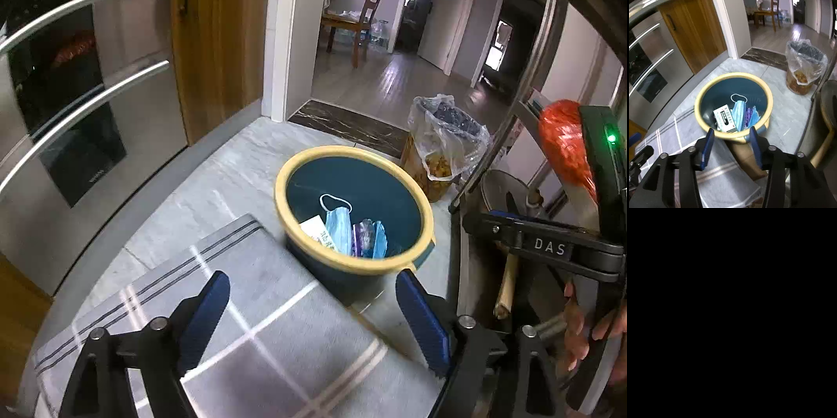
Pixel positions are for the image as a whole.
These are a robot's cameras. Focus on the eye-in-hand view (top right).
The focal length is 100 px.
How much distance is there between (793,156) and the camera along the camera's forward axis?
64mm

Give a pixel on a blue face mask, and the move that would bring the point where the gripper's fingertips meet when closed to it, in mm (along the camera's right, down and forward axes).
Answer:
[739,112], offset (28, -4, 290)

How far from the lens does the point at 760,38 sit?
1.156 m

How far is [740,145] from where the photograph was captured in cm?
47.5

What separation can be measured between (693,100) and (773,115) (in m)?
0.580

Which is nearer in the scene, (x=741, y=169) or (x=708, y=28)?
(x=741, y=169)

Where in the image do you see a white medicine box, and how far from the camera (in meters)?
(725, 118), 0.410 meters

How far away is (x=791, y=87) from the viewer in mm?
567

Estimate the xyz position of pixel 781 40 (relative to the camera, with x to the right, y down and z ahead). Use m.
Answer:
(0.697, -0.908, 1.064)

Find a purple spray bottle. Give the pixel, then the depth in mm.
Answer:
[747, 115], 435 mm

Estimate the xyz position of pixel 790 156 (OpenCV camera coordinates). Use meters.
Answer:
(0.049, 0.045, 0.066)

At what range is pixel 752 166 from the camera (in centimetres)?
40.5

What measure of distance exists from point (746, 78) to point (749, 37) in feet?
2.701

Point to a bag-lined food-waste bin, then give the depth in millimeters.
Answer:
(802, 69), 373 millimeters

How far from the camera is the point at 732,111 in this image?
43.3 cm

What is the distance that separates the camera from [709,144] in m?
0.090

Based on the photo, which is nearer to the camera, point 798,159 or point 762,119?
point 798,159

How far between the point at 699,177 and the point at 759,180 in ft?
0.784

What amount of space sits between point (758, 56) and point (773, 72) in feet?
0.965

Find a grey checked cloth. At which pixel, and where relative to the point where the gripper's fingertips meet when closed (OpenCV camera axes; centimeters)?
(681, 136), offset (-19.2, 8.0, 18.6)

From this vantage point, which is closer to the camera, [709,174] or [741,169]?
[709,174]

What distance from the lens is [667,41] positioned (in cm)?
42.2
